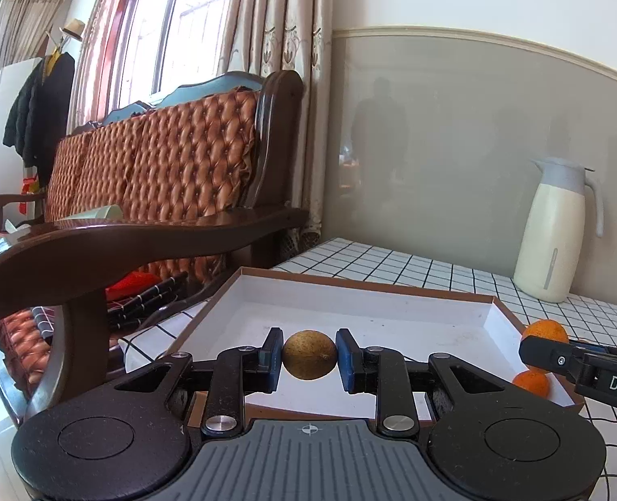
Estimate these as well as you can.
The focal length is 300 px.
Between the checked desk @ column 391, row 263 and the tray @ column 391, row 295, the greater distance from the camera belongs to the checked desk.
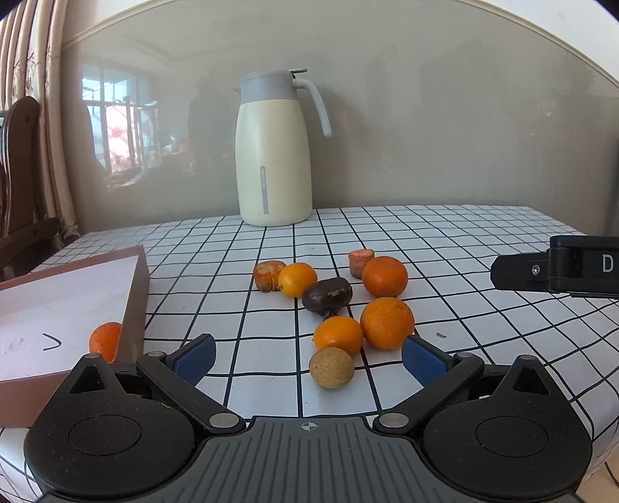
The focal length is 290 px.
Between the shallow pink box @ column 136, row 306 and the thermos jug @ column 273, row 154, the greater distance from the camera belongs to the thermos jug.
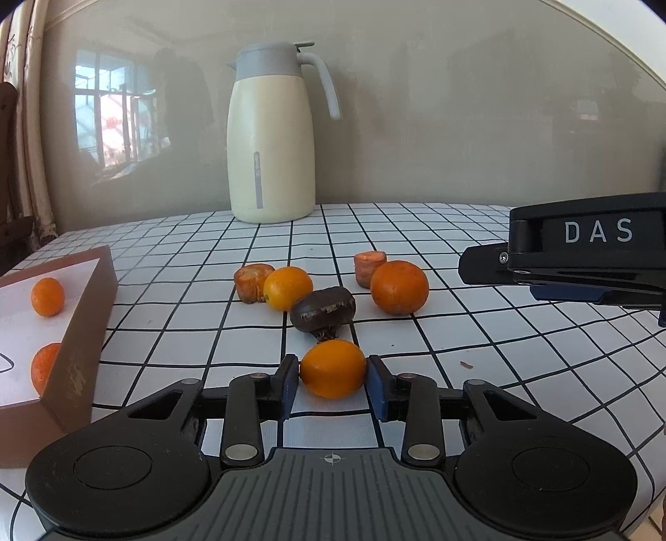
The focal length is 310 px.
Between the dark brown fruit @ column 323, row 310 and pixel column 281, row 402, the greater distance from the camera belongs to the dark brown fruit @ column 323, row 310.
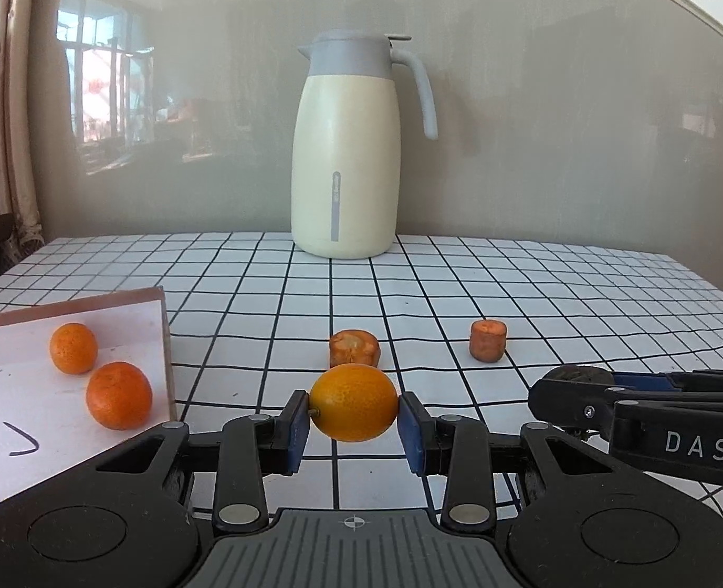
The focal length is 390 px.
Between the cream thermos jug @ column 346, row 153 and the brown box @ column 166, row 342, the greater distance from the camera belongs to the cream thermos jug.
